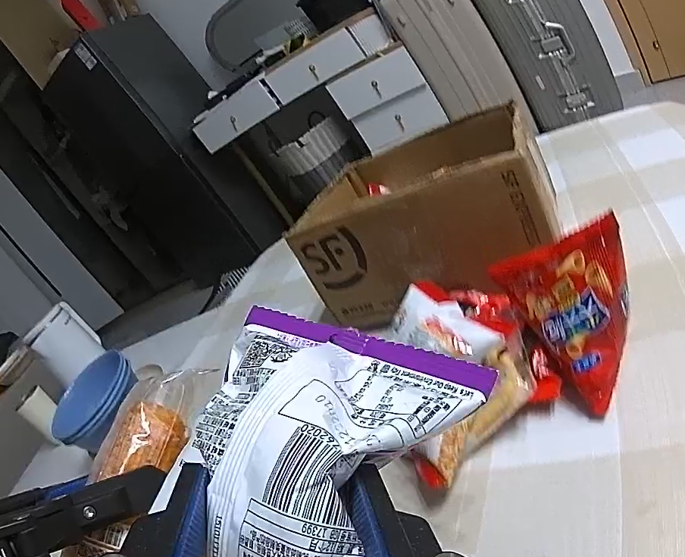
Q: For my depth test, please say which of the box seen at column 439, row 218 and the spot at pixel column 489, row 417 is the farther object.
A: The box seen at column 439, row 218.
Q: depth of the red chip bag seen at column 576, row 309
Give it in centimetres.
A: 23.4 cm.
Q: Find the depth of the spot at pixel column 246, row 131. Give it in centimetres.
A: 213.2 cm.
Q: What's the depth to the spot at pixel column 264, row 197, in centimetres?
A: 242.6 cm.
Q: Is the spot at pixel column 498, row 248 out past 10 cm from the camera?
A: Yes.
